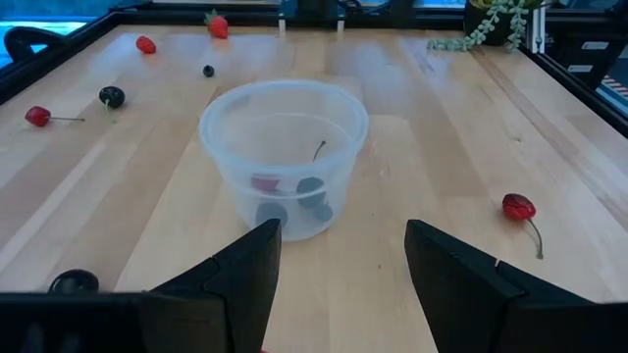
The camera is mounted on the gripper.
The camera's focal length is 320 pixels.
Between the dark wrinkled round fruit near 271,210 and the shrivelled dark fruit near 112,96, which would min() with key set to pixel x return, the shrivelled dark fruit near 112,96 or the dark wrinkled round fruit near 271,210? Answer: the shrivelled dark fruit
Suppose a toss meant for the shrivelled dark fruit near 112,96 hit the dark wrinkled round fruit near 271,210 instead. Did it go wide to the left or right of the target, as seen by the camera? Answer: right
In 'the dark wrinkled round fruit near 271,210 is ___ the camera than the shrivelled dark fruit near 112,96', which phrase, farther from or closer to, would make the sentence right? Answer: closer to
